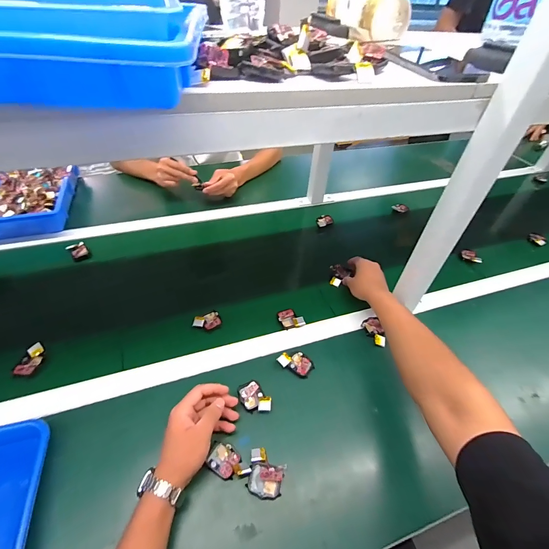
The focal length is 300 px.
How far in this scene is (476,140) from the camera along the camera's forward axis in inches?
15.54

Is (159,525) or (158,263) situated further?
(158,263)

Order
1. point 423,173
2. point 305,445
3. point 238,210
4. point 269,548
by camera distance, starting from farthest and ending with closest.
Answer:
1. point 423,173
2. point 238,210
3. point 305,445
4. point 269,548

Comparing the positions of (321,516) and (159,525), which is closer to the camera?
(159,525)

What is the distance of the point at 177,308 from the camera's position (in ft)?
2.72

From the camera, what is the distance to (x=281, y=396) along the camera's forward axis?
0.49m

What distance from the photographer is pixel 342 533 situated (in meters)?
0.39

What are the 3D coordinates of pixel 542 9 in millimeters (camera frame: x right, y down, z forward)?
(272, -270, 308)

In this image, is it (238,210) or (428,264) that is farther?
(238,210)

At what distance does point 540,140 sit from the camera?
3.990ft

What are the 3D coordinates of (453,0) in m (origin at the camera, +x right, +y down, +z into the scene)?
(0.705, -1.079, 1.191)

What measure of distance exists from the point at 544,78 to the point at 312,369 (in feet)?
1.58

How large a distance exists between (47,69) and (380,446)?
573 millimetres

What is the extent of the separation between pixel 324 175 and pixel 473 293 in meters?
0.81

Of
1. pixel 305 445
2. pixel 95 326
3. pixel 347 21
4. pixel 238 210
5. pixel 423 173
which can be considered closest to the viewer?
pixel 305 445

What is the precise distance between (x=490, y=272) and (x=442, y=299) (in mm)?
586

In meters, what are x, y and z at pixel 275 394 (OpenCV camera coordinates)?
(0.002, 0.195, 0.492)

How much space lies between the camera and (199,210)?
92.8 cm

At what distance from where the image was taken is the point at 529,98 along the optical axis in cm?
34.2

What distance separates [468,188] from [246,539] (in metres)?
0.55

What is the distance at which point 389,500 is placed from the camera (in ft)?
1.32

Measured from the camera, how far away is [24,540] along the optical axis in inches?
13.54

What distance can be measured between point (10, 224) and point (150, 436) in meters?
0.57
